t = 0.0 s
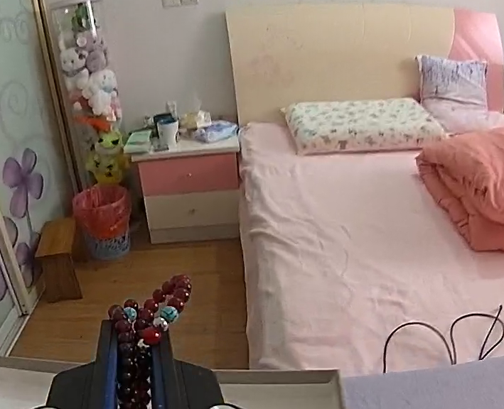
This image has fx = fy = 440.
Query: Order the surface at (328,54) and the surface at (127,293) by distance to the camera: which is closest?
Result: the surface at (127,293)
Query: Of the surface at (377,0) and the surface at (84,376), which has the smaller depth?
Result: the surface at (84,376)
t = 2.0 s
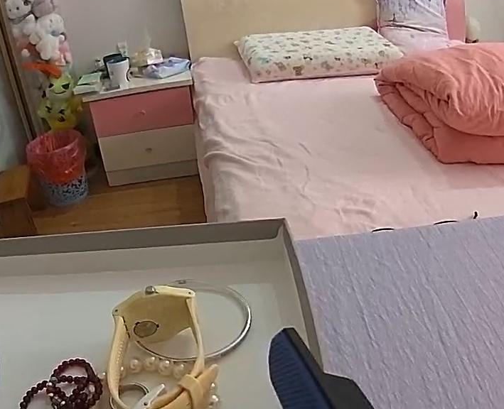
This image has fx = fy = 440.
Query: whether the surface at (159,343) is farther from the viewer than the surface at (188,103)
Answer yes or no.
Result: no
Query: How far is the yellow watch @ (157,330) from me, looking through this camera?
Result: 24 cm
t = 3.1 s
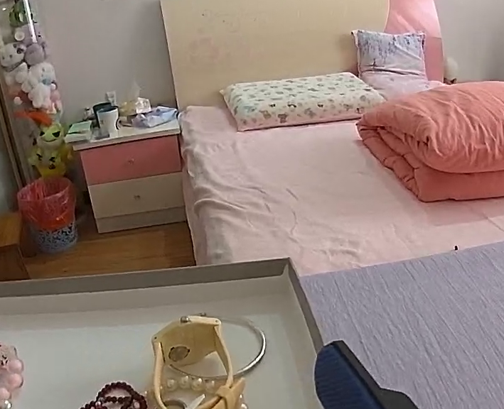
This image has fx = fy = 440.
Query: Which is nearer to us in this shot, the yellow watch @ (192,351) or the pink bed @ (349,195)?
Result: the yellow watch
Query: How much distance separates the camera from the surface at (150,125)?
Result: 187 cm
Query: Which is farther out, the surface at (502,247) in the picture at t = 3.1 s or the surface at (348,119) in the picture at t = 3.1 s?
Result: the surface at (348,119) in the picture at t = 3.1 s
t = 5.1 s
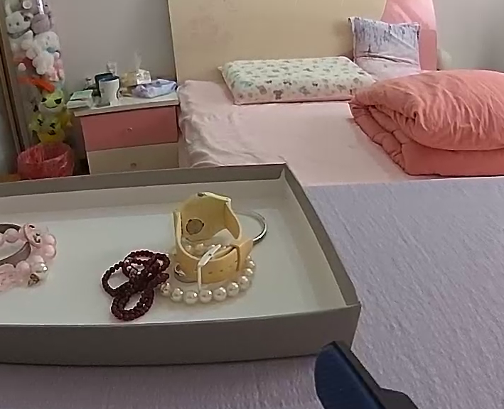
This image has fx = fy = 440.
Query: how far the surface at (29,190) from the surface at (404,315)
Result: 35 cm
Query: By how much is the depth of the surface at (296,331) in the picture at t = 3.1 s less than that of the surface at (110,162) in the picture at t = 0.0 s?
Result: 168 cm
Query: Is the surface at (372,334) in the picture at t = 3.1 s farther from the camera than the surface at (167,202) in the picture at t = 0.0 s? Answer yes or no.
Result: no
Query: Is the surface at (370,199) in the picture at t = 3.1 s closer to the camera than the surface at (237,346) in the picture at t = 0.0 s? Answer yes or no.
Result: yes
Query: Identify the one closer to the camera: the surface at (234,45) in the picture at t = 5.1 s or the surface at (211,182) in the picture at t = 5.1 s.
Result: the surface at (211,182) in the picture at t = 5.1 s
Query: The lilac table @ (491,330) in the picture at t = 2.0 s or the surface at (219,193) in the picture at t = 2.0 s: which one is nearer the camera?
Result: the lilac table @ (491,330) in the picture at t = 2.0 s
